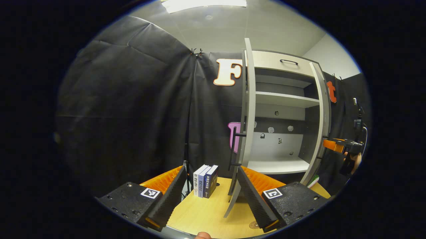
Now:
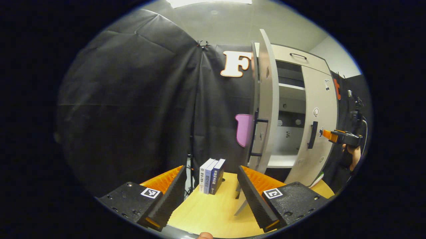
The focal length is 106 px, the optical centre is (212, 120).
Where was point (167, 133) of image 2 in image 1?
[163, 141]
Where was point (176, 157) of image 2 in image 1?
[172, 163]
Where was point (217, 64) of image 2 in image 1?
[211, 72]
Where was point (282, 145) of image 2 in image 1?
[276, 151]
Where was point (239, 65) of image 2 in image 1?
[232, 73]
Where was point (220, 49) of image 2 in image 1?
[213, 57]
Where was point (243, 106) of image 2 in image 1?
[235, 114]
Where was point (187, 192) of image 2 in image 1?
[184, 195]
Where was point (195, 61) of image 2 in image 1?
[188, 70]
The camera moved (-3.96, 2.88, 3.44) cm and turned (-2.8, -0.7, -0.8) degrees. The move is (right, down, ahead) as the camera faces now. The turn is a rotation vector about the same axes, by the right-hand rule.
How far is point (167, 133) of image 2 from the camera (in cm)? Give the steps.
In image 1: (163, 141)
Lens distortion: too large to triangulate
Estimated depth ≈ 58.7 cm
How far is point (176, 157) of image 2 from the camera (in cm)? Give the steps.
In image 1: (172, 163)
Lens distortion: too large to triangulate
Estimated depth ≈ 68.0 cm
